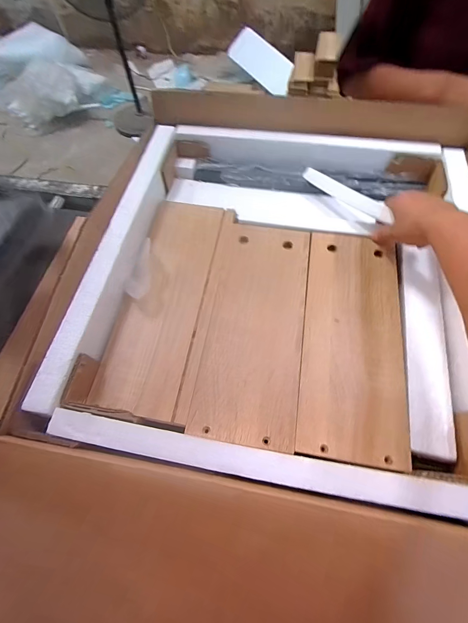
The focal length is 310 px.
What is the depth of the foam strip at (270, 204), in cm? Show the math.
Endpoints: (167, 197), (372, 220)
Real size ≈ 31.8 cm
Size in the image = √((372 - 167)² + (220 - 197)²) = 206 px
Distance = focal length × real size / size in the image = 310 × 31.8 / 206 = 47.9 cm
